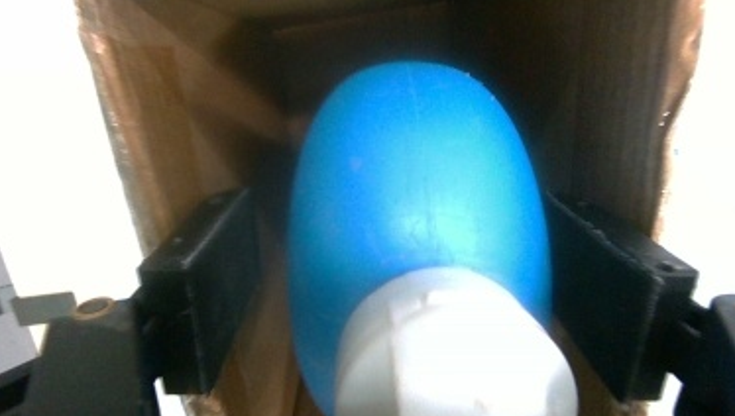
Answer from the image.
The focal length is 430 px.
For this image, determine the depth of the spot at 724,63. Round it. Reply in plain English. The distance from the camera to the spot at 724,63 is 9 inches.
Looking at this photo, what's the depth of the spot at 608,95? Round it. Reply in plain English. Seen from the camera, the spot at 608,95 lies at a depth of 3 inches.
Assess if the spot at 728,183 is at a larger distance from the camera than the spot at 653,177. Yes.
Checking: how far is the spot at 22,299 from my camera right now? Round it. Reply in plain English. From the viewpoint of this photo, the spot at 22,299 is 12 inches away.
